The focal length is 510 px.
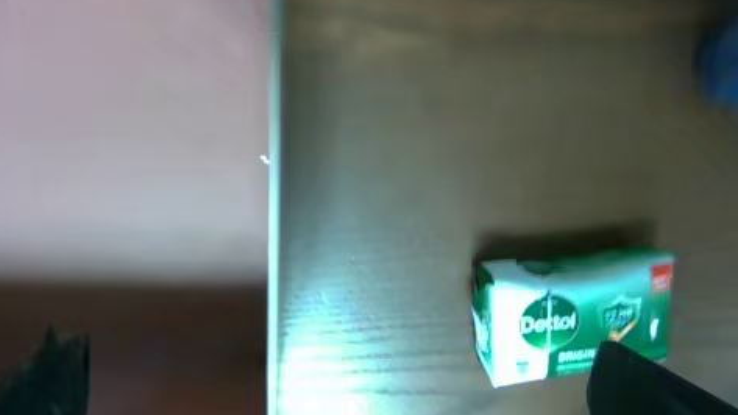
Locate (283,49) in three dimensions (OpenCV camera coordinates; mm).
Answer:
(-37, -68, 214)

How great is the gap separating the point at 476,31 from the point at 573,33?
44 mm

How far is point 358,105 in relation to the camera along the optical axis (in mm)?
225

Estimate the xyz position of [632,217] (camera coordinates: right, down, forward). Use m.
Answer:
(0.130, 0.005, 0.257)

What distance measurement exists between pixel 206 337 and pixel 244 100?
0.379 ft

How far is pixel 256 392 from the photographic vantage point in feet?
0.832

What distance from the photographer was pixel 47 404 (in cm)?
8.0

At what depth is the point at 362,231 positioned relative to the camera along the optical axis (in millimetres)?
241

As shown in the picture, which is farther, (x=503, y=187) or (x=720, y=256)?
(x=720, y=256)

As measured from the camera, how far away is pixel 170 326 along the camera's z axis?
0.239 m

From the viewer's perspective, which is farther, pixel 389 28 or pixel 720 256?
pixel 720 256

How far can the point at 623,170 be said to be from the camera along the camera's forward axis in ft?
0.820

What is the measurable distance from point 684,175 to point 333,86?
17.7cm

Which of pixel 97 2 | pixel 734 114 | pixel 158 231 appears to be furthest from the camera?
pixel 734 114

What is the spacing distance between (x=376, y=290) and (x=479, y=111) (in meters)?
0.098

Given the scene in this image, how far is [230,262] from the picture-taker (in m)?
0.235

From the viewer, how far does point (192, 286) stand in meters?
0.236

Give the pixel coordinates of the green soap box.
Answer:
(568, 319)
